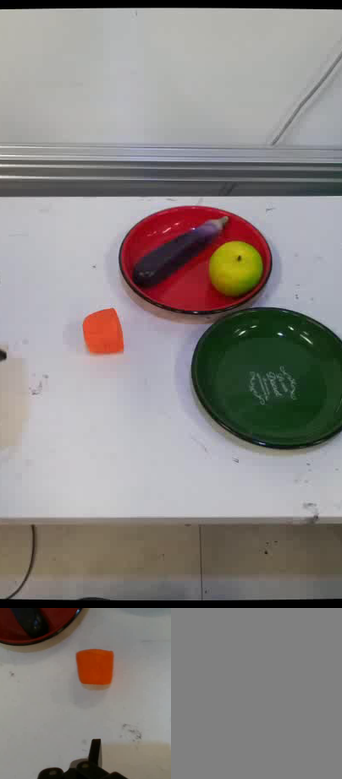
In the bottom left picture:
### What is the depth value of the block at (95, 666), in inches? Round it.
approx. 14 in

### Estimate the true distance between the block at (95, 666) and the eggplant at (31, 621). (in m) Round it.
approx. 0.13 m

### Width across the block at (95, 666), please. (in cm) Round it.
approx. 5 cm

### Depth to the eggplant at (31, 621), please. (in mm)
approx. 400 mm

